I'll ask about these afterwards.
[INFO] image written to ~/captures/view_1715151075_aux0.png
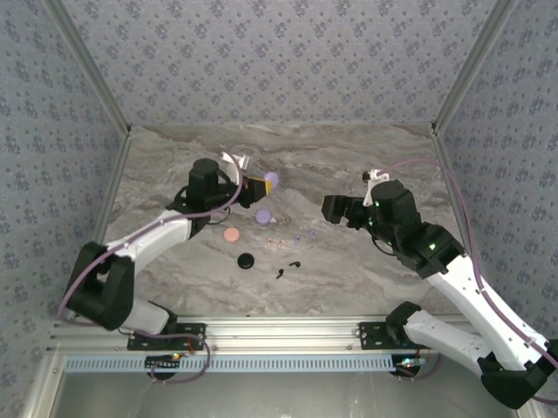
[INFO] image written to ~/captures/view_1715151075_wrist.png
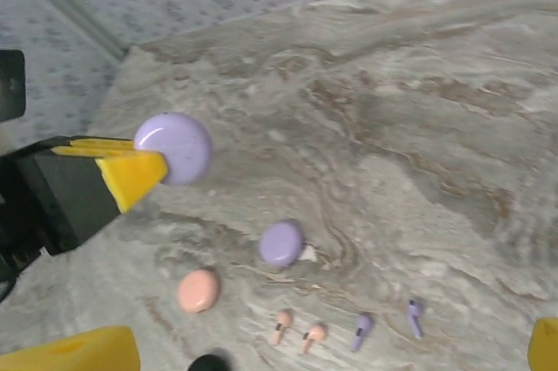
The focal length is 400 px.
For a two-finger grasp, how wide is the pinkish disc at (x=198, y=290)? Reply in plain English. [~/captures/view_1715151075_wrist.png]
Best guess: 4.8 centimetres.

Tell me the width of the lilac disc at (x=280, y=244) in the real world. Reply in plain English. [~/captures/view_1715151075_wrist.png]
Close to 4.8 centimetres.

